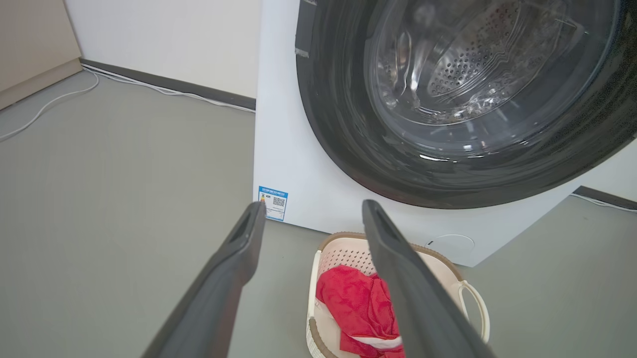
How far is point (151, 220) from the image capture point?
59.5 cm

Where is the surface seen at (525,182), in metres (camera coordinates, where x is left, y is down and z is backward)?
(-0.349, 0.018, -0.397)

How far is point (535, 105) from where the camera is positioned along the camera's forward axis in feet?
1.188

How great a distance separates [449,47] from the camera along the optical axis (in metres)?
0.363

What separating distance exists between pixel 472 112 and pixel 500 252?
0.547 meters

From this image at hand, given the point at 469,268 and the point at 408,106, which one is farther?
the point at 469,268

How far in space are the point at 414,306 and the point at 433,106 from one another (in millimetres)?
417

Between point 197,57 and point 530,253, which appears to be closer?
point 530,253

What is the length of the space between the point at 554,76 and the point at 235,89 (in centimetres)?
103.6

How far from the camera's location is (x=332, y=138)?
1.347 feet

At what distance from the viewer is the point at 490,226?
52.3cm

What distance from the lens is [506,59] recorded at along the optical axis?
0.358 meters

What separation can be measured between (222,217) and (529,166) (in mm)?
656

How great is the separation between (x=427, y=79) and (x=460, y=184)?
19.1 cm

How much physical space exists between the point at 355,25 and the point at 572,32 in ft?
0.935

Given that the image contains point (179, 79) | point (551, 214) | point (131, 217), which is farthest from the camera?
point (179, 79)

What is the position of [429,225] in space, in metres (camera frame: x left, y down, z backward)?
(-0.257, 0.124, -0.551)

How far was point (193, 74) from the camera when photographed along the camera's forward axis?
1056mm

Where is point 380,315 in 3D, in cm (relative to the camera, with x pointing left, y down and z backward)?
(-12.4, 27.8, -46.5)

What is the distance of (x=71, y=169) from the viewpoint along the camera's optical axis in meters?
0.652

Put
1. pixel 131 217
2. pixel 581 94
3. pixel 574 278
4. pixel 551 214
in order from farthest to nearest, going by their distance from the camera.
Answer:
pixel 551 214 > pixel 574 278 > pixel 131 217 > pixel 581 94

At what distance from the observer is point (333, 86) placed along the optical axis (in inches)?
14.28

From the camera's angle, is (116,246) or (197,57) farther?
(197,57)
